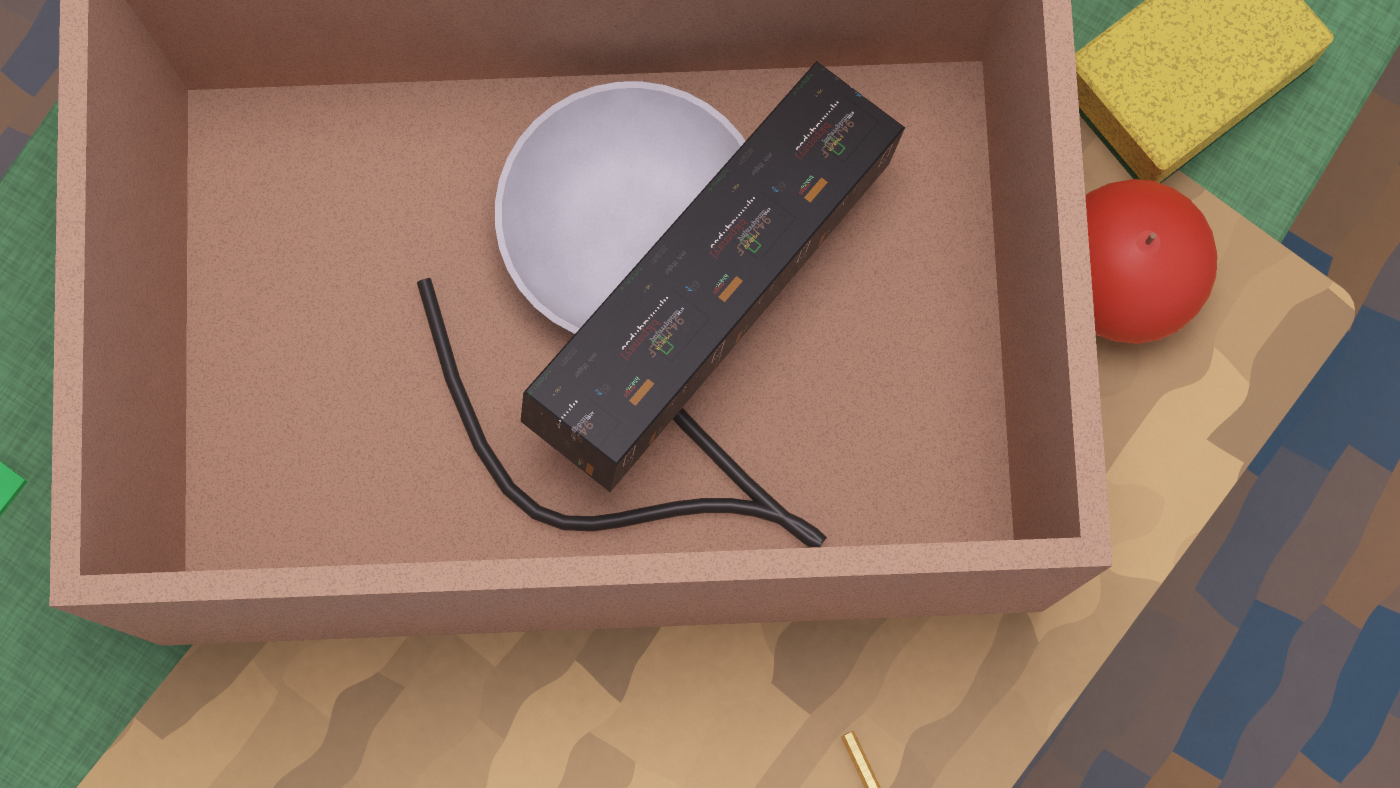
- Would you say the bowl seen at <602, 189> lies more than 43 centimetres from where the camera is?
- yes
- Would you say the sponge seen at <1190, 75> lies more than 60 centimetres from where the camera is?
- yes
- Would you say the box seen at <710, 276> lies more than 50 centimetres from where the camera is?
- yes
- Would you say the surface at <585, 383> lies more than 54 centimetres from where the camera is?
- yes
